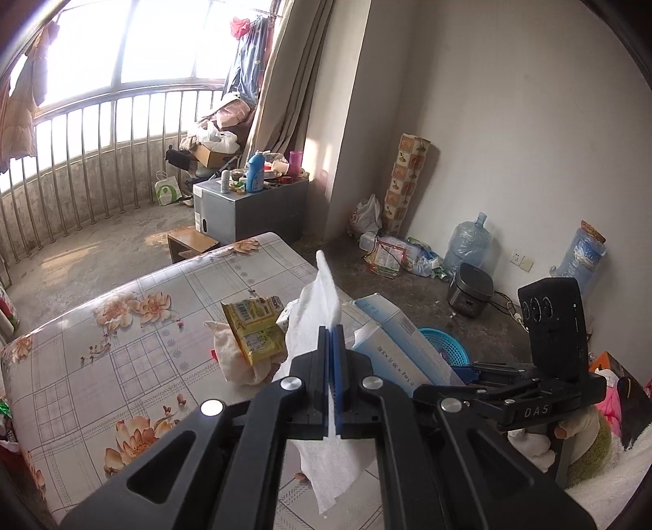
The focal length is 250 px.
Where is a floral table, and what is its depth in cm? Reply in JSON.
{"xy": [122, 367], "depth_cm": 27.0}
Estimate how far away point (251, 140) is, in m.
1.300
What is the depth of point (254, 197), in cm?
109.9
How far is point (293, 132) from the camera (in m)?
1.428
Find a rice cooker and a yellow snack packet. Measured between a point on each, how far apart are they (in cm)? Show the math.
Rice cooker: at (468, 292), depth ≈ 119.6 cm
Yellow snack packet: at (255, 326), depth ≈ 33.4 cm
Offset in the image plane ≈ 86.2 cm
Depth offset = 119.6 − 33.4 = 86.2 cm
Straight-line distance = √(offset in the image plane² + depth offset²) = √(86.2² + 86.2²) = 121.9 cm
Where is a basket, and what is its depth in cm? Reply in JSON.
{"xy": [445, 346], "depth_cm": 83.3}
